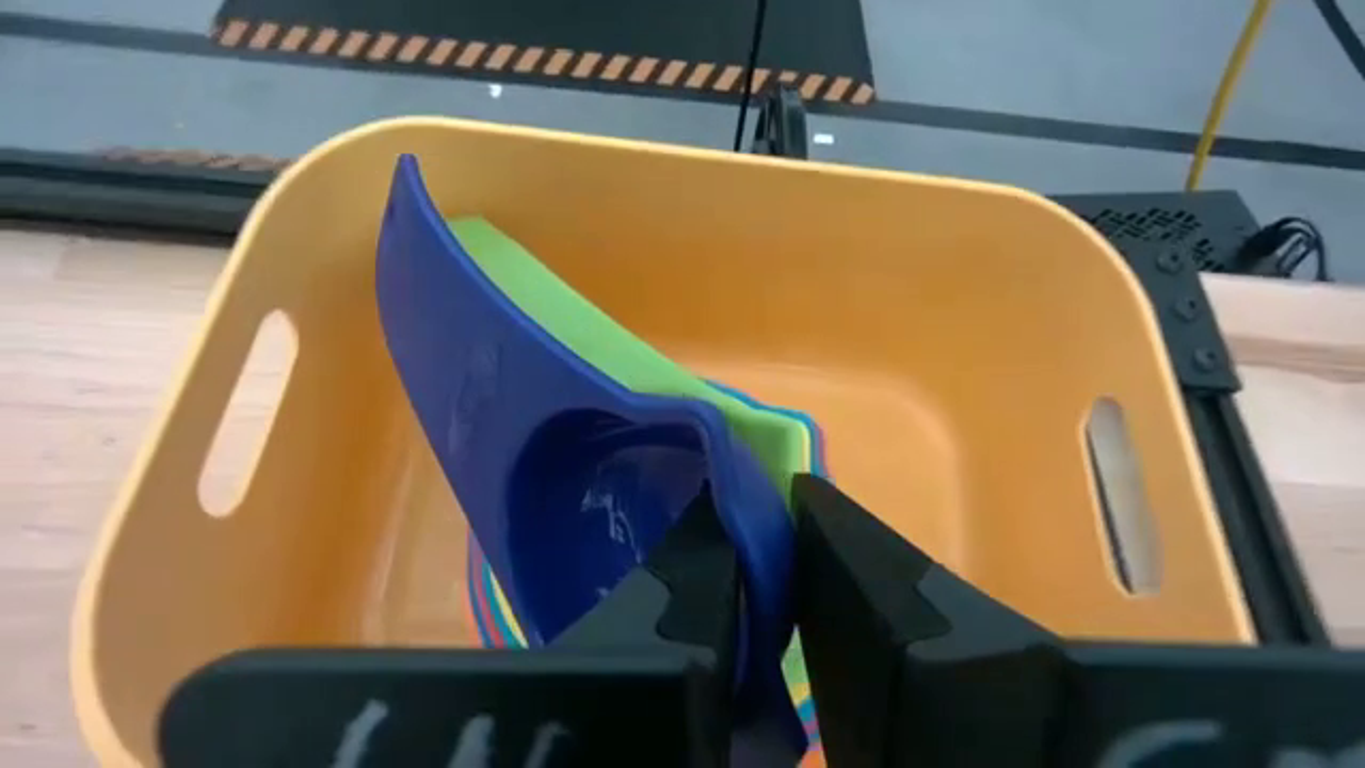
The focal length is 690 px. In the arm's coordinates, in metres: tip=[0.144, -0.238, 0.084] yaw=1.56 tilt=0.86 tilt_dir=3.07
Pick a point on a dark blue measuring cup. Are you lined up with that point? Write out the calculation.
Dark blue measuring cup: at (576, 457)
Where the gripper would land if lowered vertically: (698, 618)
Gap right in the image: about -0.028 m
Gap up in the image: about 0.007 m
Image right, in the arm's axes = (cos(yaw), sin(yaw)) = (cos(1.56), sin(1.56)) = (0.011, 1.000)
Image up, in the arm's axes = (-sin(yaw), cos(yaw)) = (-1.000, 0.011)
Move = gap right * image right + gap up * image up = -0.028 * (0.011, 1.000) + 0.007 * (-1.000, 0.011) = (-0.007, -0.028) m
Goal = tip + move = (0.144, -0.238) + (-0.007, -0.028) = (0.137, -0.266) m
Distance to move = sqrt((-0.007)^2 + (-0.028)^2) = 0.029 m
Lined up (within 0.02 m)? 0.029 >= 0.02, so no
